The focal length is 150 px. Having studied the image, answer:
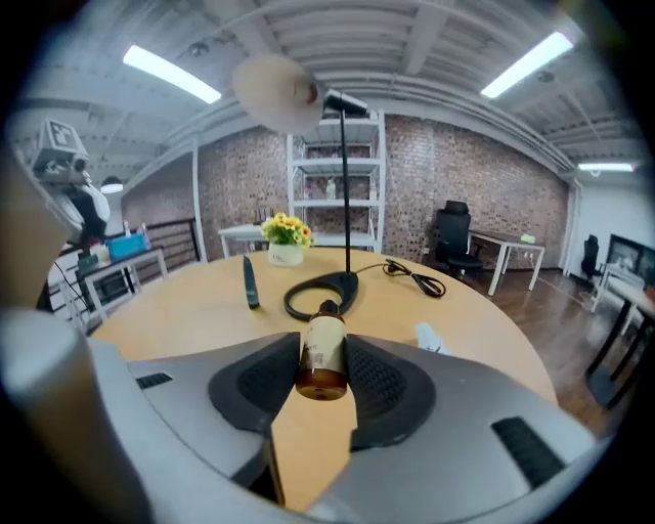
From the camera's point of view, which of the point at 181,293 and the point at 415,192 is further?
the point at 415,192

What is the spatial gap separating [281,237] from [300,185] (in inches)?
70.70

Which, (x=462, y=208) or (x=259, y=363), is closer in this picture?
(x=259, y=363)

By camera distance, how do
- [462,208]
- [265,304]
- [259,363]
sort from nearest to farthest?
[259,363], [265,304], [462,208]

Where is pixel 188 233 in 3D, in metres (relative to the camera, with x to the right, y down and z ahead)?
(-2.685, -0.460, 2.491)

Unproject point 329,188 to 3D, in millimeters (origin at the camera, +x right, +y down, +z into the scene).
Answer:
(65, -773, 1665)

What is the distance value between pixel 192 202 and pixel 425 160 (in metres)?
4.267

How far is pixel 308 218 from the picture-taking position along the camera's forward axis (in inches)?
91.41

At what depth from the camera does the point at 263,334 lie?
24.0cm

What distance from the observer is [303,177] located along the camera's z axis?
2.041m

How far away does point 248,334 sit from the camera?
23.8cm

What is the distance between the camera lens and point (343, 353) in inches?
3.84

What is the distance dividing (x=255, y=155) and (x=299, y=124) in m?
2.638

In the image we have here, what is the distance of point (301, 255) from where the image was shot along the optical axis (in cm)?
57.2

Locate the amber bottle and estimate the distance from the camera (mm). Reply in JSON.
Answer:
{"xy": [324, 354], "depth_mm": 94}

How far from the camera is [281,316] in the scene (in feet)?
0.942

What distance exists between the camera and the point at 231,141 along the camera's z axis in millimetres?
2123

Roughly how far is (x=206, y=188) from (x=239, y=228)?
161.8 centimetres
